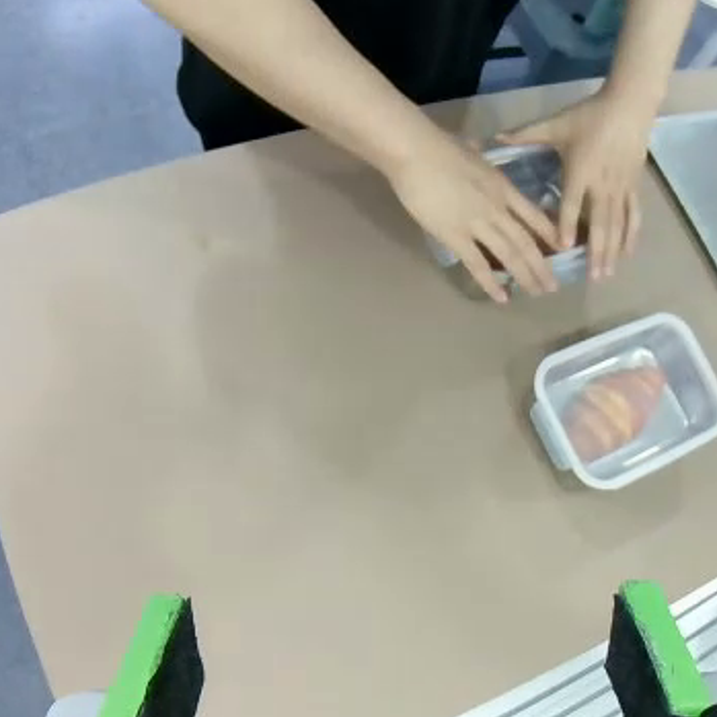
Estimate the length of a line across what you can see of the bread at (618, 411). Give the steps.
True span ≈ 6.4 cm
Edge pixels: (602, 378), (632, 439)
Apparent span = √((632 - 602)² + (439 - 378)²) = 68 px
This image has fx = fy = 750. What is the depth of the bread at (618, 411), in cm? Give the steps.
Distance = focal length · true span / apparent span = 750 · 6.4 / 68 = 70.6 cm
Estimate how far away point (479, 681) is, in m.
0.62
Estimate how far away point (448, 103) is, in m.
0.81
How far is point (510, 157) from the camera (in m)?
0.74
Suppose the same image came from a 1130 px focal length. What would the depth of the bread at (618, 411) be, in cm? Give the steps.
Distance = focal length · true span / apparent span = 1130 · 6.4 / 68 = 106.4 cm
